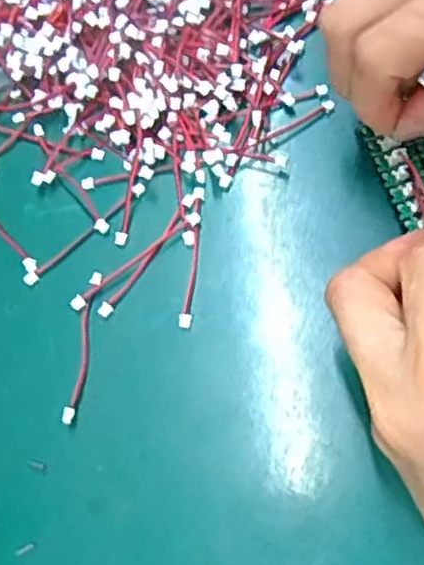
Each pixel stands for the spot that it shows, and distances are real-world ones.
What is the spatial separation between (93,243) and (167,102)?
6.4 centimetres

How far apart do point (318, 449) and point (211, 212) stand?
10.2cm

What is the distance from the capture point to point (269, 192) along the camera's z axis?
11.46 inches

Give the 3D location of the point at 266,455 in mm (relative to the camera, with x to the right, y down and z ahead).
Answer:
(20, 61, 251)

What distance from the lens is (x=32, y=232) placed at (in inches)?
11.65

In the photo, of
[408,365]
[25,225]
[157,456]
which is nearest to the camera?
[408,365]

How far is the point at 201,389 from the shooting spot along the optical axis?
0.263 meters

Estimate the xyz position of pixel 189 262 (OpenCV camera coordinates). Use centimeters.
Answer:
(-0.8, -0.8, 28.1)

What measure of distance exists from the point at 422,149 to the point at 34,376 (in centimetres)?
17.0

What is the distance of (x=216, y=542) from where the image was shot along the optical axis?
0.243 metres

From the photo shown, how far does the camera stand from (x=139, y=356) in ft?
0.884

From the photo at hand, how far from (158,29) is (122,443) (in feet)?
0.544

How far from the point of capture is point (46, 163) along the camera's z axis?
0.307m

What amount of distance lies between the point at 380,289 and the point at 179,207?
10.0cm

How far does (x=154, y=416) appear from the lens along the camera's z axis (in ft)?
0.858

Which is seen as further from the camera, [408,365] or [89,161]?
[89,161]

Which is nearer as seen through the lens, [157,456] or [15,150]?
[157,456]

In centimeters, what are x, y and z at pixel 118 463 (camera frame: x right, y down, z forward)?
(-3.2, 6.3, 25.8)

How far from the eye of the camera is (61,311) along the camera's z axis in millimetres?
281

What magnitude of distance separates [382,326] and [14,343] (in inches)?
5.63

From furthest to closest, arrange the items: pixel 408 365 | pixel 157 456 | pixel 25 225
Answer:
pixel 25 225 → pixel 157 456 → pixel 408 365

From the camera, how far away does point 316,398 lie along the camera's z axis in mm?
256

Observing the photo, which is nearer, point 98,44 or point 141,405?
point 141,405
